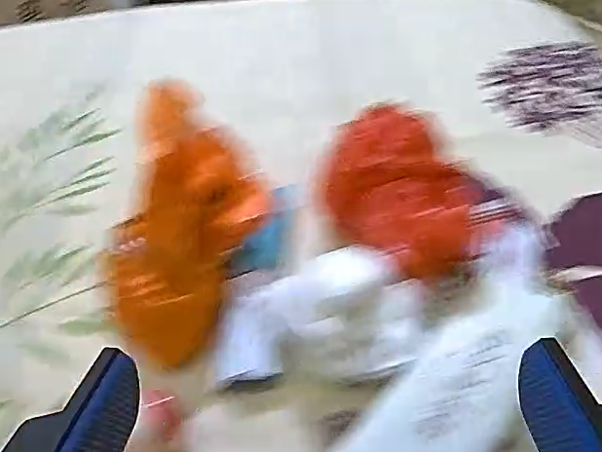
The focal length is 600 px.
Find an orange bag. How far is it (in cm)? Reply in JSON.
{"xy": [170, 252], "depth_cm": 19.2}
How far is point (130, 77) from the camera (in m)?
0.343
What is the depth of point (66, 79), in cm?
34.4
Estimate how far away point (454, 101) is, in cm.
32.2
